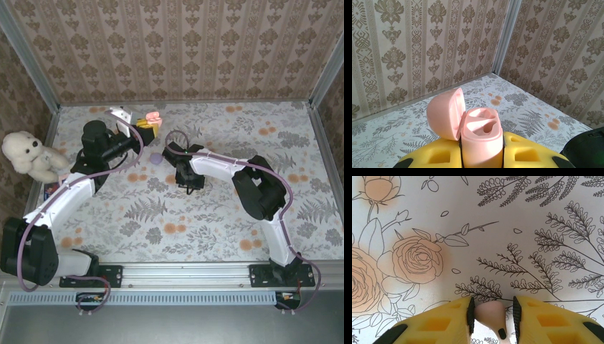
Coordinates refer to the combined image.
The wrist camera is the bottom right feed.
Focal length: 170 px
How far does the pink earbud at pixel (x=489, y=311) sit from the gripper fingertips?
5 millimetres.
